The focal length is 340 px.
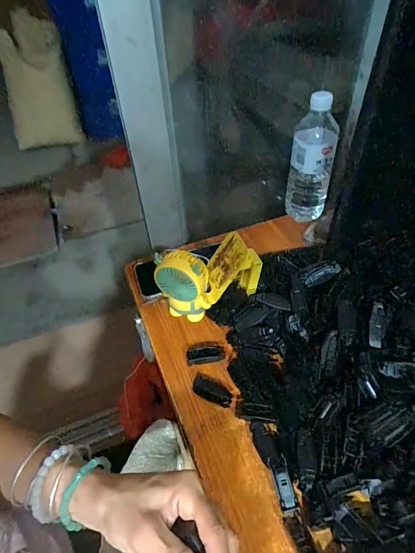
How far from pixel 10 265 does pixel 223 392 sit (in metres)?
1.483

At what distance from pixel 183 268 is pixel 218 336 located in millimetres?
113

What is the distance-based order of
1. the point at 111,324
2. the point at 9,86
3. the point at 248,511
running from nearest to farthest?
the point at 248,511
the point at 111,324
the point at 9,86

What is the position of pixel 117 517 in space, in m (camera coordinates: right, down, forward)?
(-0.062, 0.165, 0.235)

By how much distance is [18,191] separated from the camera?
188.7cm

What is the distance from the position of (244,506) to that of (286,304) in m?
0.223

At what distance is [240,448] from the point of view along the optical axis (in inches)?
14.31

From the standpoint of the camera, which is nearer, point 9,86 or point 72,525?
point 72,525

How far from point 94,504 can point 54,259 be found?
147.7 cm

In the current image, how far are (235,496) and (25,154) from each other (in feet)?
7.996

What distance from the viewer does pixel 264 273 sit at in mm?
505

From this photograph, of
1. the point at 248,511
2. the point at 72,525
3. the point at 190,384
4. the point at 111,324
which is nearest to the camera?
the point at 72,525

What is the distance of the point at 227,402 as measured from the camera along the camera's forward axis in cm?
39.9

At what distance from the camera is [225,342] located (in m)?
0.457

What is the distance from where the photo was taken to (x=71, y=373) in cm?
110.5

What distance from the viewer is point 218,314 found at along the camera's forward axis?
47.6 cm

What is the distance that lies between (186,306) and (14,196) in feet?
5.926

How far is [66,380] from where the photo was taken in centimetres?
109.1

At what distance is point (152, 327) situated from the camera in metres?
0.490

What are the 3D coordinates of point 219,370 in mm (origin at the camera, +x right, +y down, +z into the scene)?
(15, 117, 423)

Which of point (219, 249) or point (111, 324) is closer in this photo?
point (219, 249)

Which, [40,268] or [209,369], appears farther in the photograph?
[40,268]

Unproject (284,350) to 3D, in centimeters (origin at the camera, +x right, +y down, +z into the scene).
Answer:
(9.0, 8.7, 40.2)
